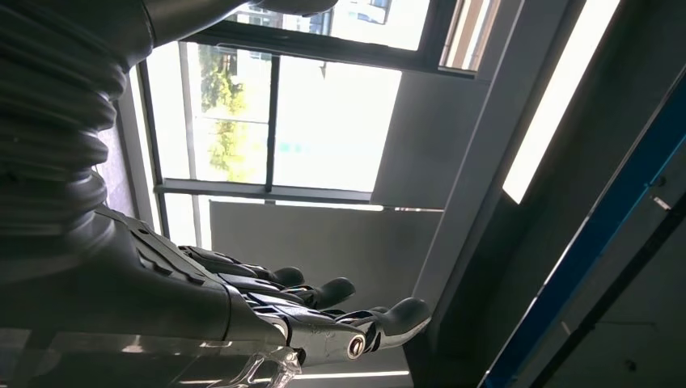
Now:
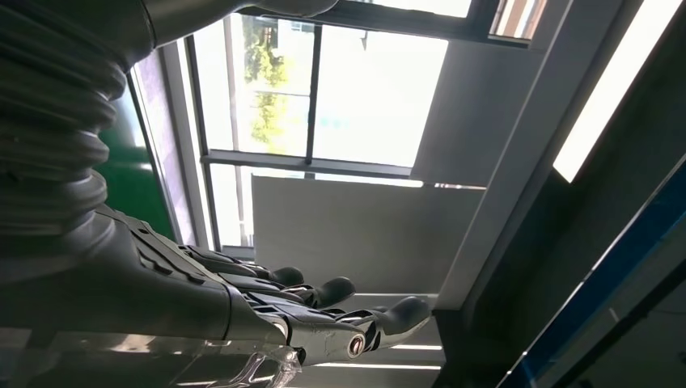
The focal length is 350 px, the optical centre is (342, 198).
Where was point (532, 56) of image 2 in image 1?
[478, 87]
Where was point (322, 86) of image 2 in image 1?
[281, 113]
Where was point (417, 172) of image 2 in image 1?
[377, 197]
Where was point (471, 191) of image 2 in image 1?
[430, 213]
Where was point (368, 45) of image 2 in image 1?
[326, 74]
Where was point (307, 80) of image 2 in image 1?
[265, 107]
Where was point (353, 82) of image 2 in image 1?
[312, 110]
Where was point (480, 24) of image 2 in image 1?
[430, 57]
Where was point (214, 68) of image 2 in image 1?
[170, 95]
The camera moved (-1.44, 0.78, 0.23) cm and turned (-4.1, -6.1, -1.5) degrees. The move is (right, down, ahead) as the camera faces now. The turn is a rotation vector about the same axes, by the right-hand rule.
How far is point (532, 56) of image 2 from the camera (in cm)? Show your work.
In image 1: (478, 87)
Lens distortion: small
Corrected for the turn = (478, 87) rotated by (4.1, 6.1, 1.5) degrees = (531, 57)
Disparity in x = 531 - 532 = -1 px, too small to triangulate
Depth: about 263.6 cm
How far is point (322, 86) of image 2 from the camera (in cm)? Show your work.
In image 1: (281, 113)
Lens distortion: small
Corrected for the turn = (281, 113) rotated by (4.1, 6.1, 1.5) degrees = (321, 86)
Disparity in x = 321 - 322 = -1 px, too small to triangulate
Depth: about 275.2 cm
